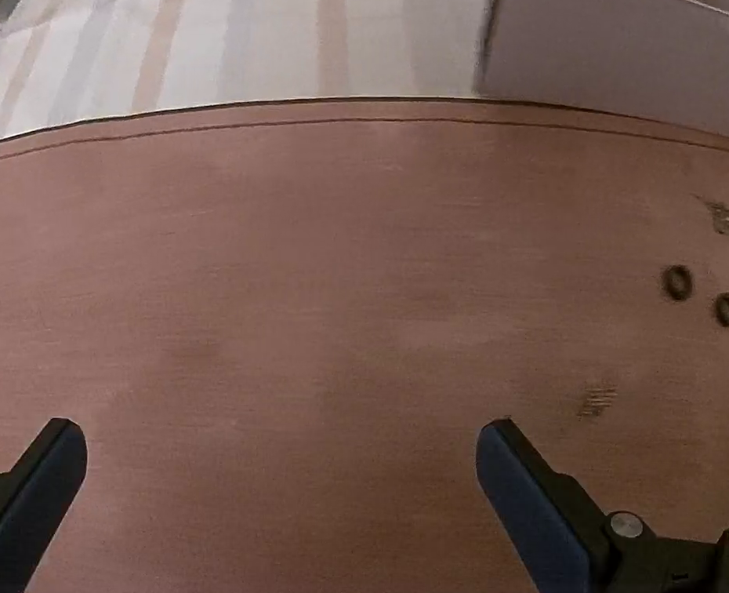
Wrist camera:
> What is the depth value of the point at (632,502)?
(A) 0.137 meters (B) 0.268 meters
A
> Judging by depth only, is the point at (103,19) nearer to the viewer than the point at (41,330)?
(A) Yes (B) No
B
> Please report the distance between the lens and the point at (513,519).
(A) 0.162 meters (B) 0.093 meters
B
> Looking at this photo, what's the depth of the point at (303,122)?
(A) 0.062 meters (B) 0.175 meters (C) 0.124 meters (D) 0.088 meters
B
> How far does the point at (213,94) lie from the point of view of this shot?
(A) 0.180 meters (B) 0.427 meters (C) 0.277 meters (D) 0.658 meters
A
